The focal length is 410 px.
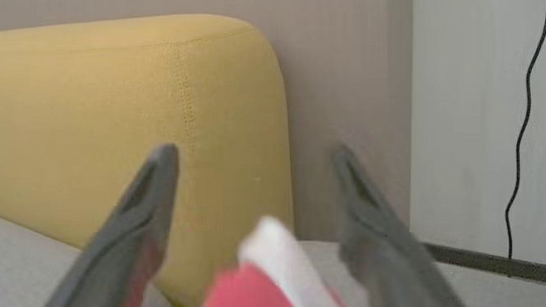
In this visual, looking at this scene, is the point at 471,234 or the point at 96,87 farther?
the point at 471,234

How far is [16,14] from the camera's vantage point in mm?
1121

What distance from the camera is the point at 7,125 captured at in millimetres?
742

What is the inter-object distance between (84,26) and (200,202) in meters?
0.425

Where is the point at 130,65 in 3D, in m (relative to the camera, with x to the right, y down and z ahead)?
(-0.208, -0.128, 0.574)

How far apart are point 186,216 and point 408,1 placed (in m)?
0.622

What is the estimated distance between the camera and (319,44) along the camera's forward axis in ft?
2.440

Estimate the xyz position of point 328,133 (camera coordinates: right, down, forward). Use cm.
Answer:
(10.8, -4.1, 80.2)

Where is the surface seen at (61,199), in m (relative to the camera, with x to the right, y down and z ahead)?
(-0.386, 0.084, 0.722)

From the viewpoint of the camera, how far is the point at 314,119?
0.805 m

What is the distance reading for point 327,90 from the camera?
2.526 feet

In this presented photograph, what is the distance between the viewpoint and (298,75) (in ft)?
2.573

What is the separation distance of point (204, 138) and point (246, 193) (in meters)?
0.138

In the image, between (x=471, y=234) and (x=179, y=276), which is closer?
(x=179, y=276)

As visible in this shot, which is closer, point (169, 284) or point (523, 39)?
point (169, 284)

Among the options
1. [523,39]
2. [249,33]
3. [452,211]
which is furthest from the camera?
[452,211]

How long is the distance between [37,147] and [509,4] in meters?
0.957

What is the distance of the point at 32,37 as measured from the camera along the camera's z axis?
737 millimetres

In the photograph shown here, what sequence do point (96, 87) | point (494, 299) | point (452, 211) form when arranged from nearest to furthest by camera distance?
point (494, 299), point (96, 87), point (452, 211)

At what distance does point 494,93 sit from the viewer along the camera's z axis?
0.891 metres

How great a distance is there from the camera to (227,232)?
25.35 inches

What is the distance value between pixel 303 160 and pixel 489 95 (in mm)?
435

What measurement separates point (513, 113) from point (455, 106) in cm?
11.6
